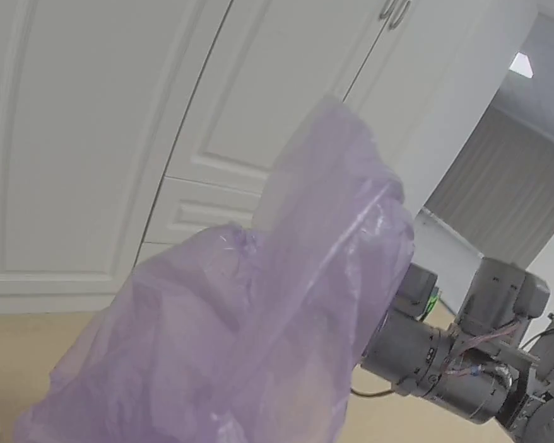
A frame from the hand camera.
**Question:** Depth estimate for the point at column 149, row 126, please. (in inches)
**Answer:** It's roughly 24.9 inches from the lens.

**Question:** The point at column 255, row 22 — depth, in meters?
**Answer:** 0.630 meters.

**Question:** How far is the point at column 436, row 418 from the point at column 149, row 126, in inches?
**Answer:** I'd say 57.2 inches.

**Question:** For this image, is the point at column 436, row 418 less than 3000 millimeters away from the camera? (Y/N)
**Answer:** Y

